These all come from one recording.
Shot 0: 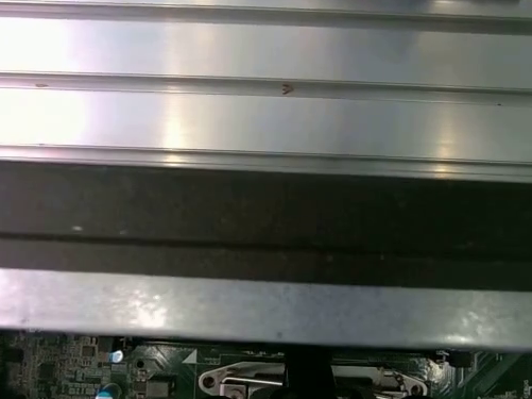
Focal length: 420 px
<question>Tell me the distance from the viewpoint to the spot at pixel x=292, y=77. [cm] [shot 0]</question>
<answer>22.9</answer>
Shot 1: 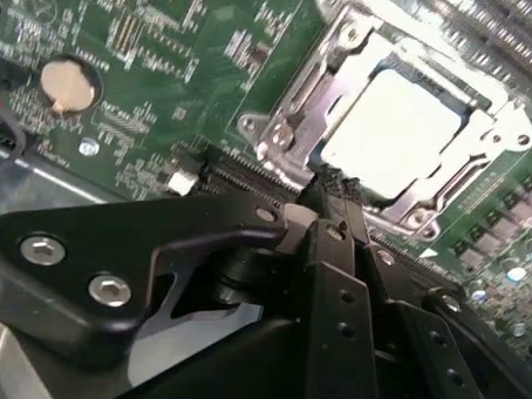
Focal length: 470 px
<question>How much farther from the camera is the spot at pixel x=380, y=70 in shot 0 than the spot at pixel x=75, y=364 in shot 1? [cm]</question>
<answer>15.8</answer>
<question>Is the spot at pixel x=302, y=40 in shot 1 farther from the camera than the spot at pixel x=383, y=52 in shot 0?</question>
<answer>no</answer>
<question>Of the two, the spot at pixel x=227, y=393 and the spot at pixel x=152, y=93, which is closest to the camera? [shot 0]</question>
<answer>spot at pixel x=227, y=393</answer>
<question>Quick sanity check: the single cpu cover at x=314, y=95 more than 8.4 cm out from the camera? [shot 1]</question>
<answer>yes</answer>
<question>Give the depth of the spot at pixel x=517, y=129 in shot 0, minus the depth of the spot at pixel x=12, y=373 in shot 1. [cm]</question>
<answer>15.5</answer>
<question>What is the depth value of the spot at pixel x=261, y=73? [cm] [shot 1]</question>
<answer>17.8</answer>
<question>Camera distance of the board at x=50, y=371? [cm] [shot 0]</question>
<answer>19.3</answer>
